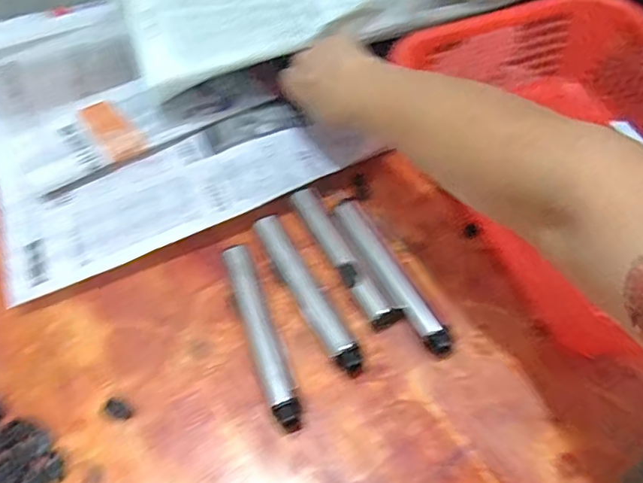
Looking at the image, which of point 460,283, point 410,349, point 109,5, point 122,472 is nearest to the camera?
point 122,472

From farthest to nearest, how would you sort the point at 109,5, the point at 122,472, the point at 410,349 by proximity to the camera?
the point at 109,5 > the point at 410,349 > the point at 122,472

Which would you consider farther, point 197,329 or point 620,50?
point 620,50

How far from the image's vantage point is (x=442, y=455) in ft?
1.27

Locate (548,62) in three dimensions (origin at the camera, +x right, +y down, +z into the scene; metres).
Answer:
(0.243, -0.191, 0.593)

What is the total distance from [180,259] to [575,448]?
0.34 metres

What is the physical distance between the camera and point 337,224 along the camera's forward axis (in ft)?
1.58

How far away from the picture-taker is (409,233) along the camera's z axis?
1.637ft

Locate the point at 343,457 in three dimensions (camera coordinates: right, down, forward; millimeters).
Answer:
(15, 150, 385)

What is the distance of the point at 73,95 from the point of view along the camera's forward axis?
554 mm

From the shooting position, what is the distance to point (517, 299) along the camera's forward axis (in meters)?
0.45

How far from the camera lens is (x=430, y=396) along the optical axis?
410mm

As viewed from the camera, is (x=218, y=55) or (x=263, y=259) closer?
(x=263, y=259)

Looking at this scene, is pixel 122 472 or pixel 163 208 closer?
pixel 122 472

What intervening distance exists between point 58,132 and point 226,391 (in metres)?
0.32

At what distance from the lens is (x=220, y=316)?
1.485 ft

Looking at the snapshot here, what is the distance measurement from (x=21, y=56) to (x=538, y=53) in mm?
522

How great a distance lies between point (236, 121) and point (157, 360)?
10.22 inches

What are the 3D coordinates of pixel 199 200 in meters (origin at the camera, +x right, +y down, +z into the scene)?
(-0.110, -0.037, 0.496)

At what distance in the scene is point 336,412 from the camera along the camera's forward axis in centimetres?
40.4

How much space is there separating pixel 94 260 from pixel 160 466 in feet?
0.59

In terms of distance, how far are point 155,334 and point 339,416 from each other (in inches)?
6.32

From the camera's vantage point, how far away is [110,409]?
0.41m
